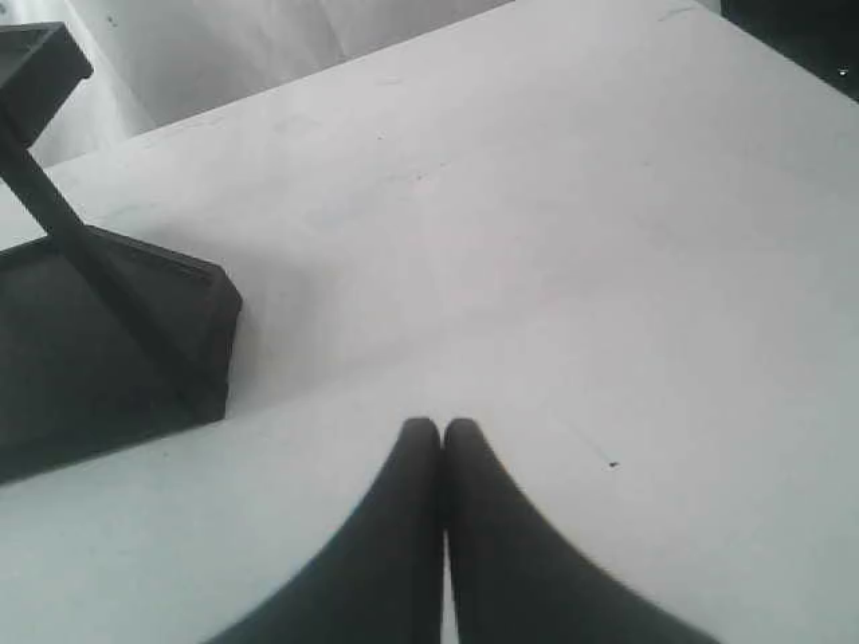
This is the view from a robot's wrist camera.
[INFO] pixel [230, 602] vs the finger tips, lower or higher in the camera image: lower
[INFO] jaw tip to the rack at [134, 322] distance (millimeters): 229
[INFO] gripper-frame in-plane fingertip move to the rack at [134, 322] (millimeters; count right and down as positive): [-132, 46]
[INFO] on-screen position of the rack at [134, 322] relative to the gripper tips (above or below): above
